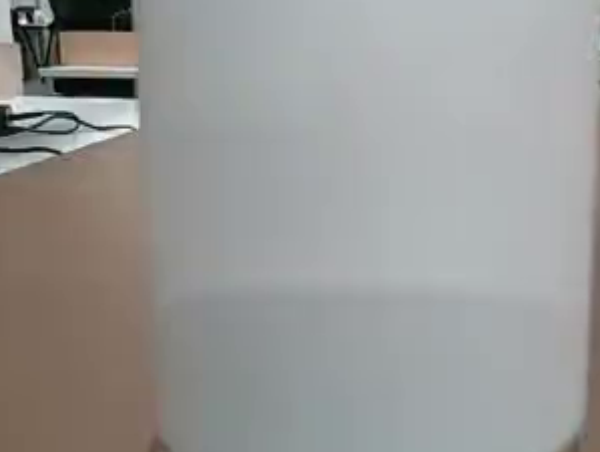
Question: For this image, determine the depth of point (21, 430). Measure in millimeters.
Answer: 270

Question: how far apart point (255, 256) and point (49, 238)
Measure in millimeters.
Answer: 441

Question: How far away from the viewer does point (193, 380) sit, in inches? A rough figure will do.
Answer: 4

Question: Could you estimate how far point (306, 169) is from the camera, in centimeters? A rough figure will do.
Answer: 8

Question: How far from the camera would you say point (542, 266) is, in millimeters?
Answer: 88

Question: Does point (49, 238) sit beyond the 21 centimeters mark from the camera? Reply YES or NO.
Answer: YES

